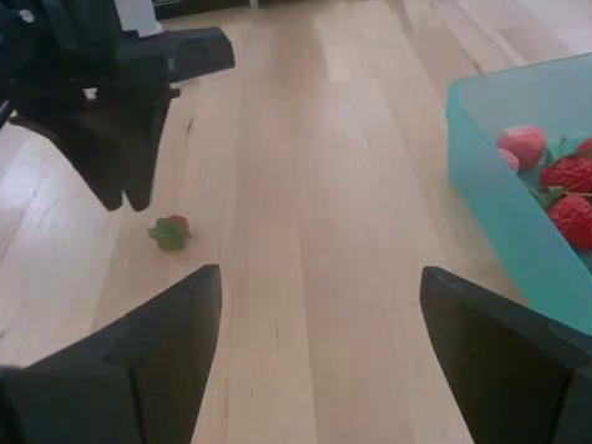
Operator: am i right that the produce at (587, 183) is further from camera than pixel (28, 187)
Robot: No
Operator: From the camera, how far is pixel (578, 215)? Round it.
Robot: Pixel (578, 215) sits about 24 centimetres away.
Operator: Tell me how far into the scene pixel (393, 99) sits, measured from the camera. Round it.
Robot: Somewhere near 39 centimetres.
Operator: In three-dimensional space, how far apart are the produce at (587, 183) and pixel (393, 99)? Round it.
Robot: 18 centimetres or so.
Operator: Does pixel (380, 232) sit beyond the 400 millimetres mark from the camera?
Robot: No
